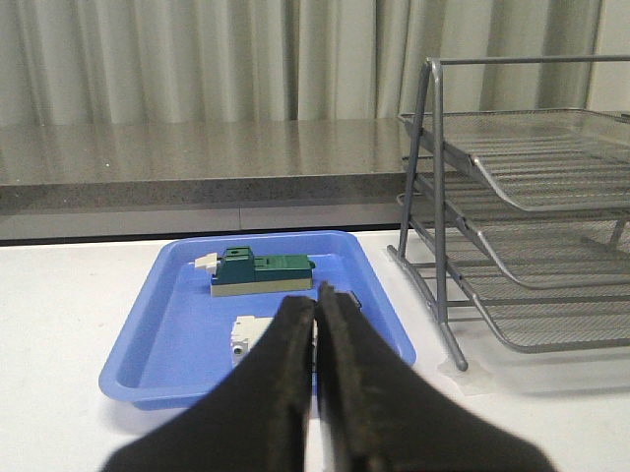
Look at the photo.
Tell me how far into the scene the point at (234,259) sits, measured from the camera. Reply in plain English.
The point at (234,259) sits about 56.1 centimetres away.
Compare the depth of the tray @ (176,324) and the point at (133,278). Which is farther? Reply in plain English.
I think the point at (133,278).
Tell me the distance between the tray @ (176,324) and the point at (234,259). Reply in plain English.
Around 9.6 centimetres.
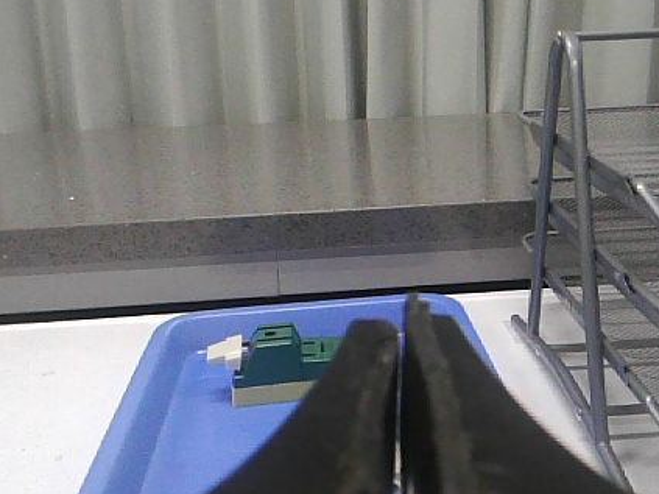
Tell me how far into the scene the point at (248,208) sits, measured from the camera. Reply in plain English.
The point at (248,208) sits about 77.4 centimetres away.
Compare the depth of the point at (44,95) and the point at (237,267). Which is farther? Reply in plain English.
I think the point at (44,95).
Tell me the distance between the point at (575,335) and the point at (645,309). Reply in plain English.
Around 24.2 centimetres.
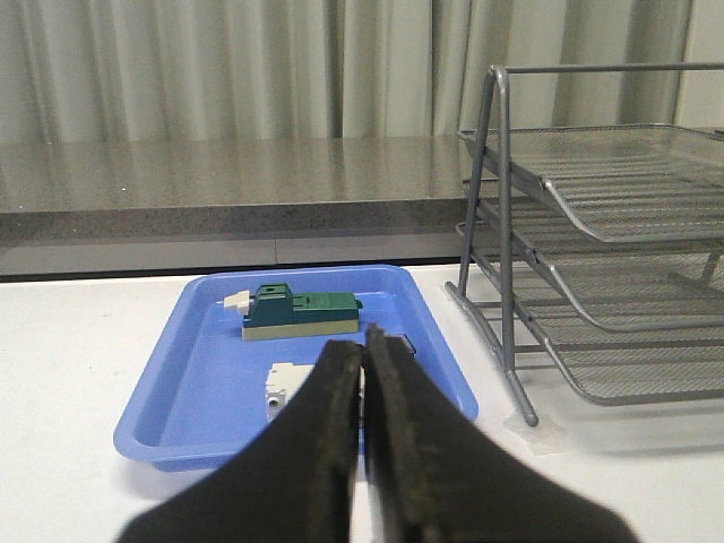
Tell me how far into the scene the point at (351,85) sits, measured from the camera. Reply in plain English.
The point at (351,85) sits about 125.8 centimetres away.
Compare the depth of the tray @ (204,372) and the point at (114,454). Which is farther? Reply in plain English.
I think the tray @ (204,372).
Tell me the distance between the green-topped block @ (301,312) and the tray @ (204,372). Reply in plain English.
Around 11.1 centimetres.
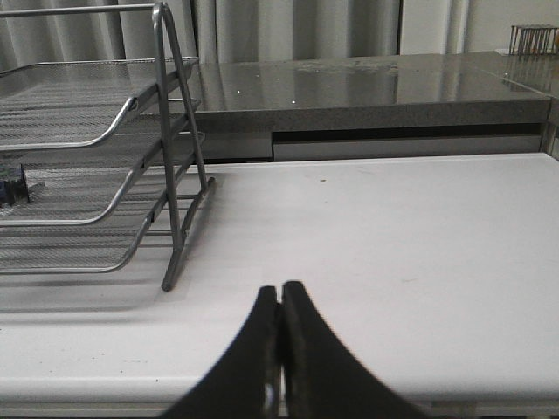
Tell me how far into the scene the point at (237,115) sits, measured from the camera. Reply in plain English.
The point at (237,115) sits about 72.4 centimetres away.
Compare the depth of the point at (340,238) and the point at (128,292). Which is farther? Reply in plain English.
I think the point at (340,238).
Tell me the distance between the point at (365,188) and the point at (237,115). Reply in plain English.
Around 24.9 centimetres.
